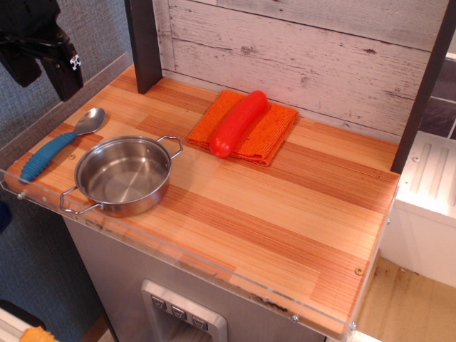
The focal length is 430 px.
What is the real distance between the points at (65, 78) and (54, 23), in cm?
4.8
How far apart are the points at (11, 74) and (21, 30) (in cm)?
7.2
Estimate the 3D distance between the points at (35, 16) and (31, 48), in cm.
3.0
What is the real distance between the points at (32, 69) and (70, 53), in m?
0.08
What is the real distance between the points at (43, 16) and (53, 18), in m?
0.008
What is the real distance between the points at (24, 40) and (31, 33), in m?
0.008
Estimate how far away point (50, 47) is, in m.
0.37
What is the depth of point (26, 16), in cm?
35.7
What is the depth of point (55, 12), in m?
0.38
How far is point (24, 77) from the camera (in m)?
0.42
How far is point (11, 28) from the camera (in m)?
0.36
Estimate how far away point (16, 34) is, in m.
0.36
